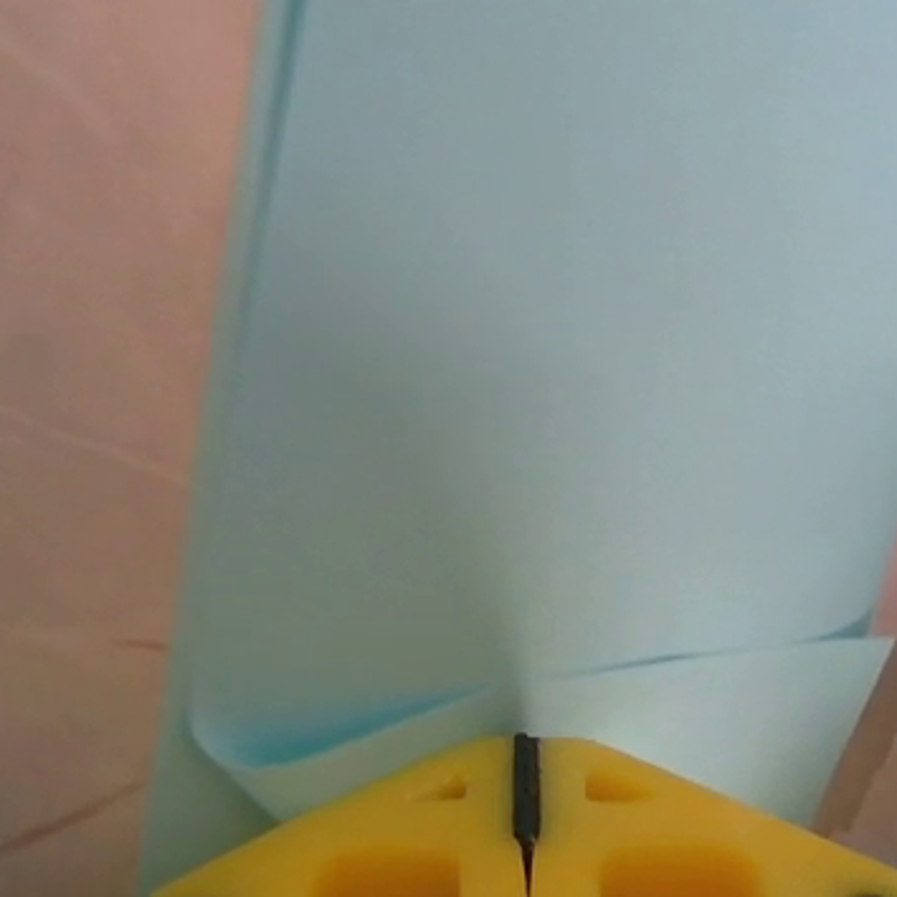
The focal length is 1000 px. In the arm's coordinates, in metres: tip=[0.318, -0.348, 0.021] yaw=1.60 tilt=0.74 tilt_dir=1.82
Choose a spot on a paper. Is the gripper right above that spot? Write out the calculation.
Paper: pixel (611, 262)
Where the gripper would land: (508, 778)
Error right in the picture ~ 0.011 m
Error up in the picture ~ 0.049 m
Picture right, in the arm's axes = (cos(yaw), sin(yaw)) = (cos(1.60), sin(1.60)) = (-0.029, 1.000)
Picture up, in the arm's axes = (-sin(yaw), cos(yaw)) = (-1.000, -0.029)
Move = error right * picture right + error up * picture up = 0.011 * (-0.029, 1.000) + 0.049 * (-1.000, -0.029) = (-0.049, 0.010) m
Target = tip + move = (0.318, -0.348) + (-0.049, 0.010) = (0.269, -0.338) m
Length of the move = sqrt((-0.049)**2 + 0.010**2) = 0.050 m
Lined up (within 0.02 m)? 0.050 >= 0.02, so no
